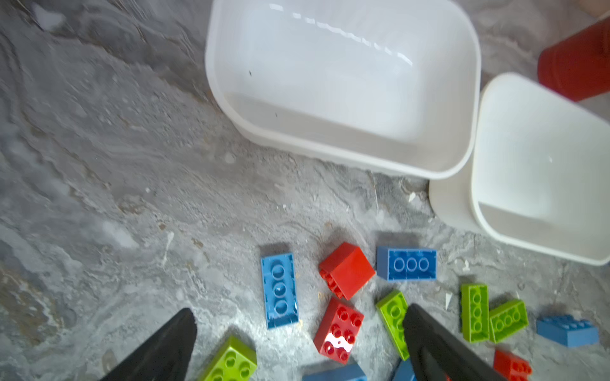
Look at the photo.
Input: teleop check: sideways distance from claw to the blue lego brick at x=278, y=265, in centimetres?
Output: For the blue lego brick at x=278, y=265: 2.0 cm to the left.
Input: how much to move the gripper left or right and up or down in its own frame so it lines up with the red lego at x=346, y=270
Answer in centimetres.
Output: To line the gripper up with the red lego at x=346, y=270 in its own frame, it should move 4.4 cm to the right and 6.3 cm down.
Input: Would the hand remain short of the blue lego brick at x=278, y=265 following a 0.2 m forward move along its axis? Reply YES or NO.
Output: NO
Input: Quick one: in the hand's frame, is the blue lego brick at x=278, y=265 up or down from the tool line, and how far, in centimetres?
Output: The TCP, moving up or down in gripper coordinates to center on the blue lego brick at x=278, y=265, needs to go 6.1 cm down.
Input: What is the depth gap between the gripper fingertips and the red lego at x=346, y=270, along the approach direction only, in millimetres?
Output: 87 mm ahead.
